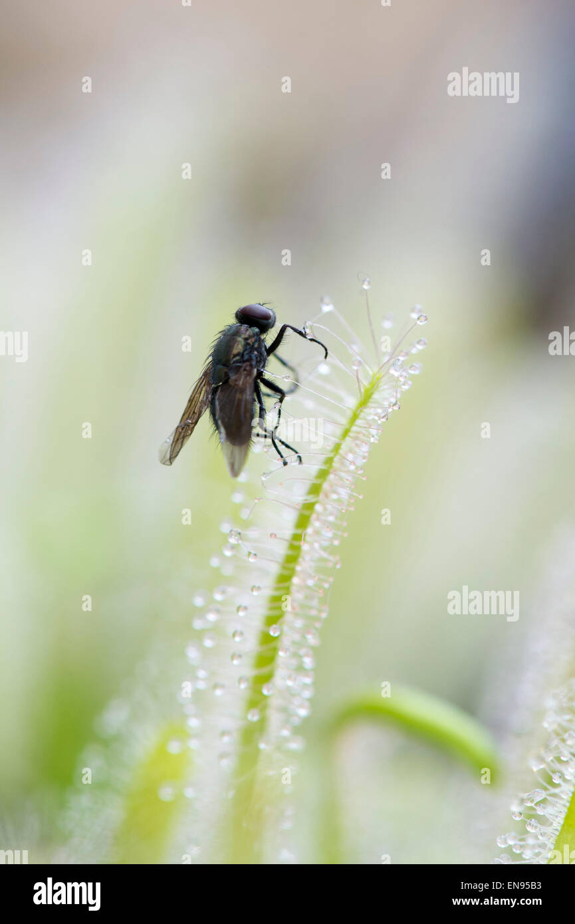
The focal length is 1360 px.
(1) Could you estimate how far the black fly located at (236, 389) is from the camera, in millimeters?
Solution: 50 millimeters.
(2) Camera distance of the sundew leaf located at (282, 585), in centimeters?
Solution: 4.2 centimeters.
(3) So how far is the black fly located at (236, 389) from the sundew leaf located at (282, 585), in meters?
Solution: 0.011 meters.
